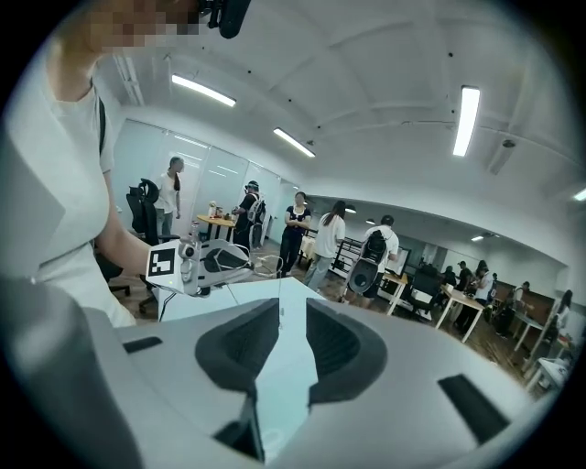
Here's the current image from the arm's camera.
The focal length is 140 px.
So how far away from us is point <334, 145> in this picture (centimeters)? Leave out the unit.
366
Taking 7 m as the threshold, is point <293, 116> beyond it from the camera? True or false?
false
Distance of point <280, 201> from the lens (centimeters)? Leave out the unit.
460
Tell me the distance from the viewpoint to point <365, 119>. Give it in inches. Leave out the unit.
91
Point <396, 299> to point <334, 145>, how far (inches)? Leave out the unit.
164
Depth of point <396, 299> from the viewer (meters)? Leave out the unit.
1.76
